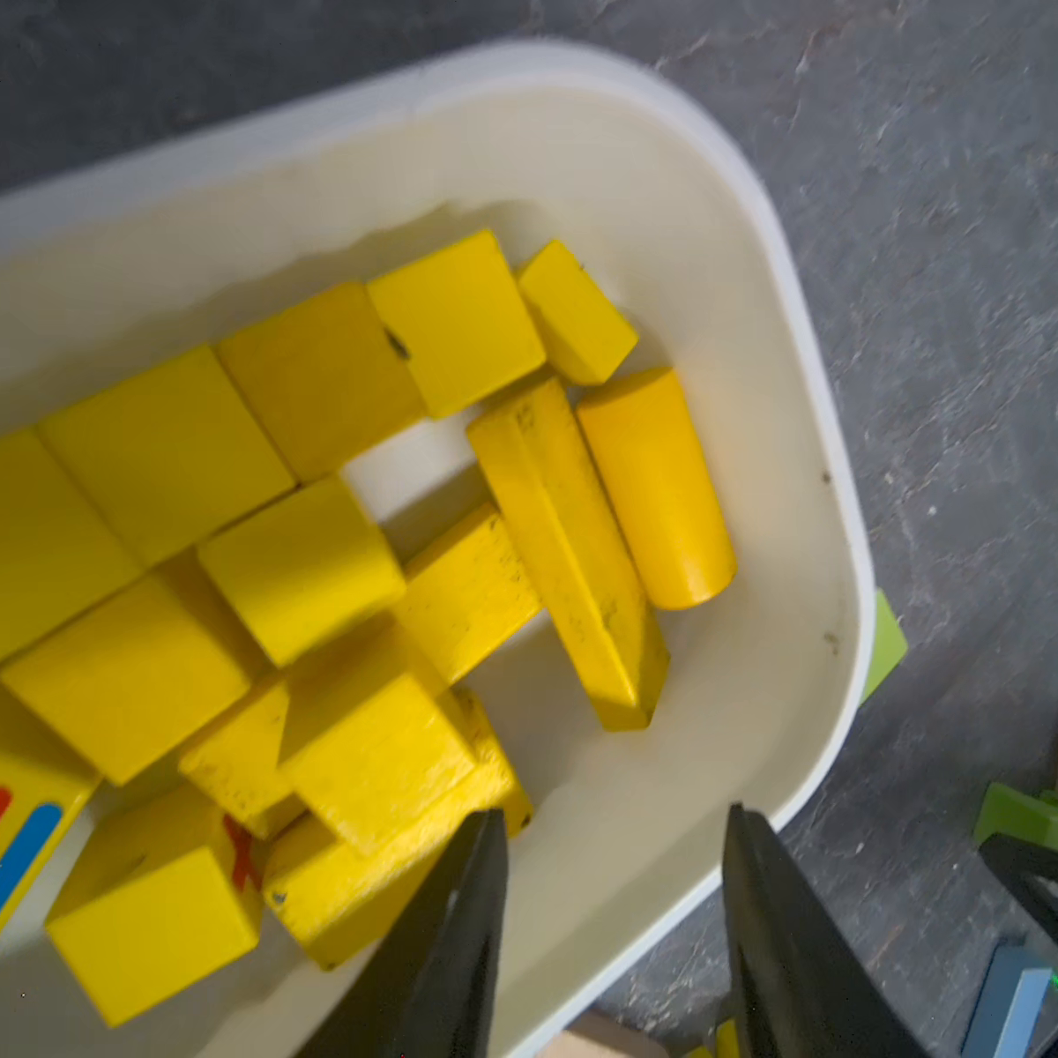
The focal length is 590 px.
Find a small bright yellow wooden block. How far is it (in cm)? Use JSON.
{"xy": [152, 920], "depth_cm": 12.1}
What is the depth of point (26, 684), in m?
0.108
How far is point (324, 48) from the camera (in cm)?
13.8
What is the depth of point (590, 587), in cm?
15.0
